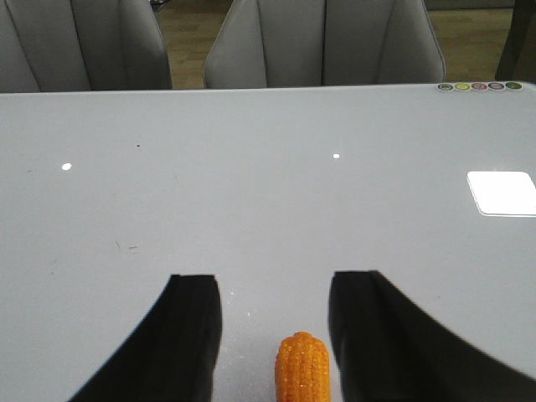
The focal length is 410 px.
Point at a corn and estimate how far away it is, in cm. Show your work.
Position in the image: (302, 360)
Edge pixels: (275, 366), (328, 366)
Apparent size = 328 - 275 = 53 px
True size: about 4.3 cm
Distance = focal length * true size / apparent size = 410 * 4.3 / 53 = 33.3 cm
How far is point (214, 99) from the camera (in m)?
0.764
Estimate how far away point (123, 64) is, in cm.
101.4
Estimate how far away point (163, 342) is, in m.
0.088
